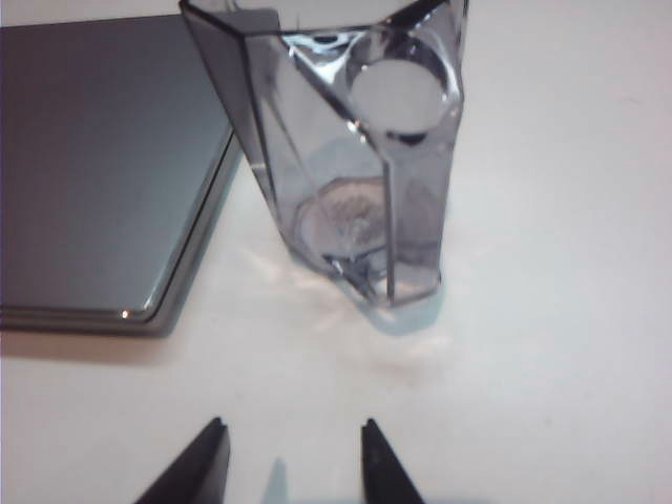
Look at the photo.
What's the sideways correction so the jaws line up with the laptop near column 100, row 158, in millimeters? The TCP must translate sideways to align with the laptop near column 100, row 158, by 110 millimetres to the left.
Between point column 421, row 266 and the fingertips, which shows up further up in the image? Point column 421, row 266 is further up in the image.
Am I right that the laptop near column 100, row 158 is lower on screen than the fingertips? No.
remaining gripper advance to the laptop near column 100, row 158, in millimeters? Looking down the gripper's axis, the fingertips are behind the laptop near column 100, row 158 by 154 millimetres.
